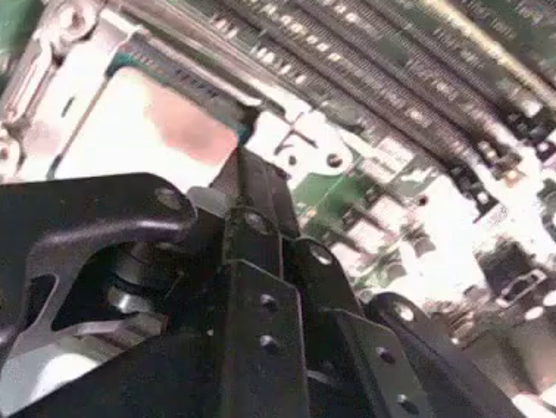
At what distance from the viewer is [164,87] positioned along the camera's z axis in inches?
6.20

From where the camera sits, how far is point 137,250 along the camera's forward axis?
0.106m

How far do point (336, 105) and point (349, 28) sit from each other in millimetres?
22

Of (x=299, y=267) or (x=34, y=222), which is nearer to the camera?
(x=34, y=222)

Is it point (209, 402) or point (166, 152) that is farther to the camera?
point (166, 152)

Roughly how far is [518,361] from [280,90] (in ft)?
0.417

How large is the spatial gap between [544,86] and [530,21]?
2.0cm

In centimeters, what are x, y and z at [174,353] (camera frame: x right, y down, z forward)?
(-1.5, 2.1, 8.1)

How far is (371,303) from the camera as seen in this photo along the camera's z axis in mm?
120

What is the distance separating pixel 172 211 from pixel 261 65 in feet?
0.216

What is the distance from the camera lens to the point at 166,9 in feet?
0.486

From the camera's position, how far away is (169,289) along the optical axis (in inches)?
4.44

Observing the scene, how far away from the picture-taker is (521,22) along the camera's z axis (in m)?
0.158

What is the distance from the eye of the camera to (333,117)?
168 millimetres

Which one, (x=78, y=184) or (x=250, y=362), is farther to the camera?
(x=78, y=184)

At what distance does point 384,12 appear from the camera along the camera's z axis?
15.2 centimetres

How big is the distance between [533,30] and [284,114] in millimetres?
67

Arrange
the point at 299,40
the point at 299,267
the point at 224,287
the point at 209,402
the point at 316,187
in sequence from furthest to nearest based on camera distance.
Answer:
the point at 316,187 > the point at 299,40 > the point at 299,267 > the point at 224,287 > the point at 209,402

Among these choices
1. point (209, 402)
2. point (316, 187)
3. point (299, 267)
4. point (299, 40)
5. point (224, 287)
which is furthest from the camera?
point (316, 187)

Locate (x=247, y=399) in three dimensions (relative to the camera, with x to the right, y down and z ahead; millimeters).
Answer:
(-4, 23, 71)

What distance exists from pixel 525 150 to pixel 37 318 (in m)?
0.136

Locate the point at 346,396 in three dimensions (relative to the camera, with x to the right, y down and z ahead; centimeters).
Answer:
(1.0, 2.8, 8.9)

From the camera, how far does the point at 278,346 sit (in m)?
0.083
